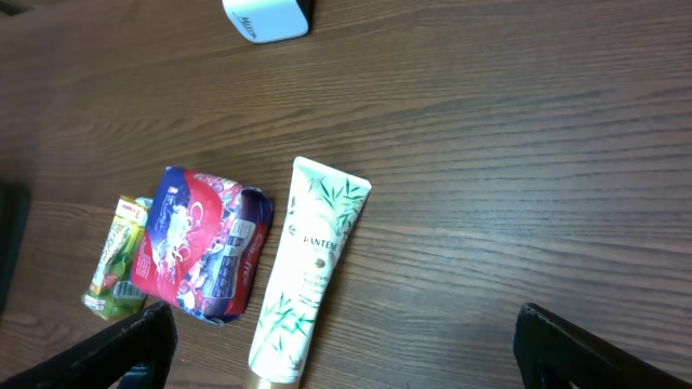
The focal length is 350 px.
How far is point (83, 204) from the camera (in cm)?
49.7
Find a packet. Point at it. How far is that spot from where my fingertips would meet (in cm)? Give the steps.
Where the fingertips would meet: at (342, 321), depth ≈ 9.5 cm
Packet: at (212, 212), depth ≈ 31.7 cm
Ahead = object depth - fingertip depth = 31.7 - 9.5 = 22.2 cm
Right of the fingertips ≈ -11.8 cm
Down from the fingertips ≈ -1.7 cm
Distance = sqrt(ahead^2 + right^2 + down^2) = sqrt(22.2^2 + (-11.8)^2 + (-1.7)^2) = 25.2 cm
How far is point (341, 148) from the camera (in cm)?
35.7
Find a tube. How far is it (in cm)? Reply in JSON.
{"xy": [328, 195], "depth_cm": 30.4}
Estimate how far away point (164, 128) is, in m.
0.466
